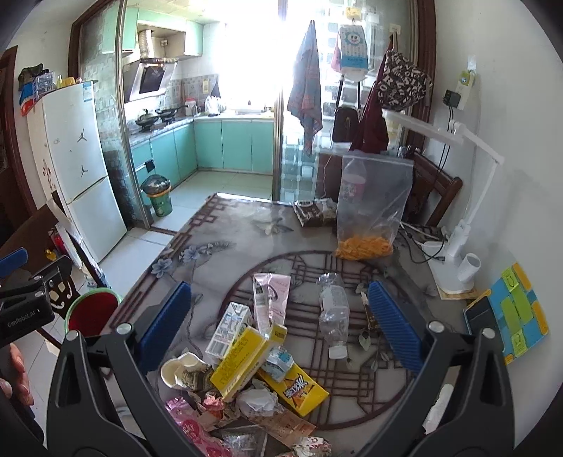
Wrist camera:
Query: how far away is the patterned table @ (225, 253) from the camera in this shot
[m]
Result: Approx. 0.542m.
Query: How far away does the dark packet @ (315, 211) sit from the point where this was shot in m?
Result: Approx. 0.661m.
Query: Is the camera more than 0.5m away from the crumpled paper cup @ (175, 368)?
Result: Nope.
